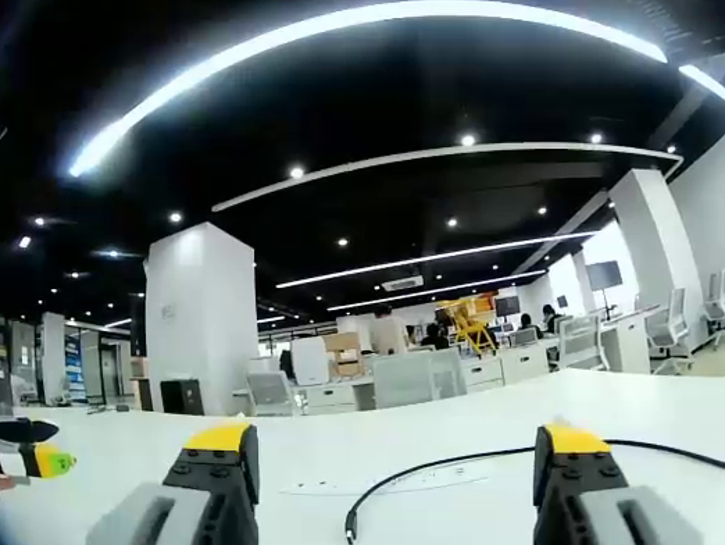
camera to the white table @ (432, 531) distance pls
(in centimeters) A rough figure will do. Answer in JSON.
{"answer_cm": 19}
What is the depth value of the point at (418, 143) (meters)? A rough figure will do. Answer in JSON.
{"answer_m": 2.76}
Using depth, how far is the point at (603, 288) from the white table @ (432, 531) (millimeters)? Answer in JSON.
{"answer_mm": 3909}
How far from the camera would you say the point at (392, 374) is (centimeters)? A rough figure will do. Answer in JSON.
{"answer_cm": 137}
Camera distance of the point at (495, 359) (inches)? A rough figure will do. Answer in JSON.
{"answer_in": 80}
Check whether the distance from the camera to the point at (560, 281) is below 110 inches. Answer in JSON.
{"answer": false}
